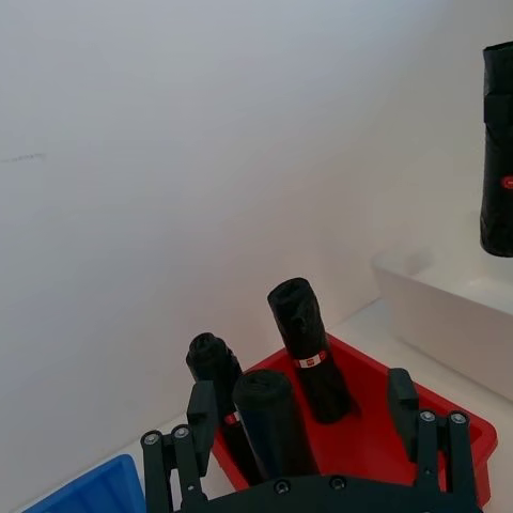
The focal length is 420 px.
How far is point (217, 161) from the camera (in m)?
0.51
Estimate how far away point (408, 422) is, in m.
0.16
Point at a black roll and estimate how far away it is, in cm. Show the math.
Pixel: (270, 417)
Edge pixels: (246, 433), (300, 417)
Apparent size = sqrt((300 - 246)**2 + (433 - 417)**2) = 56 px
Physical size ~ 3.8 cm
Distance from the camera = focal length * physical size / apparent size = 420 * 3.8 / 56 = 28.5 cm
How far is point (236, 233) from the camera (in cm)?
53.5
